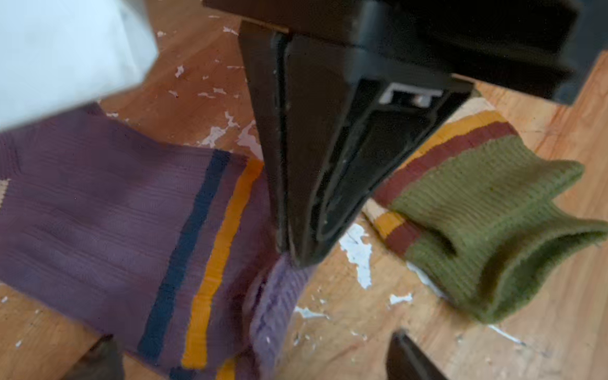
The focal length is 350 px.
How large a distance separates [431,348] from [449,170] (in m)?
0.08

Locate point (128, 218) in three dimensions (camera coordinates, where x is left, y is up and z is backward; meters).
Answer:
(0.090, -0.013, -0.170)

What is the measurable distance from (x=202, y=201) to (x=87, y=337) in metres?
0.08

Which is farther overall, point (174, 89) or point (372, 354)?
point (174, 89)

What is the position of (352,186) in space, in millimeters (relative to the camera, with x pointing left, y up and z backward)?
(-16, 2, -130)

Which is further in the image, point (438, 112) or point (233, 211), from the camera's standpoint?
point (233, 211)

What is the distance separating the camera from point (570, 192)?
20.7 centimetres

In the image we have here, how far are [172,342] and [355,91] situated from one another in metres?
0.12

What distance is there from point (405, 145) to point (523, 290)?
0.09m

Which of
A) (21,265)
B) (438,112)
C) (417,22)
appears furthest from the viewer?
(21,265)

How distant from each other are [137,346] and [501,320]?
147 millimetres

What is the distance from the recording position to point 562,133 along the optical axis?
0.23 meters

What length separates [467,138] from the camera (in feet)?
0.68

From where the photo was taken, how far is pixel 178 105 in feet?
0.71

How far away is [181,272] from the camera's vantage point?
160 millimetres

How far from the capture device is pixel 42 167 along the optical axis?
0.580 feet

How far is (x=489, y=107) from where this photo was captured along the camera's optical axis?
221 millimetres

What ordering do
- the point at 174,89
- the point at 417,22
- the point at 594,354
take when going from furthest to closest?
the point at 174,89 → the point at 594,354 → the point at 417,22

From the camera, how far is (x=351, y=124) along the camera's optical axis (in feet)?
0.30

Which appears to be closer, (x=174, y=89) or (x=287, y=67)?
(x=287, y=67)

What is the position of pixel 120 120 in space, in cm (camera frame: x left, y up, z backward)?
(11.8, 4.2, -20.8)

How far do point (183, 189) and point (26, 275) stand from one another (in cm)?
7.8

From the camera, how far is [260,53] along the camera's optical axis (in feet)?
0.32
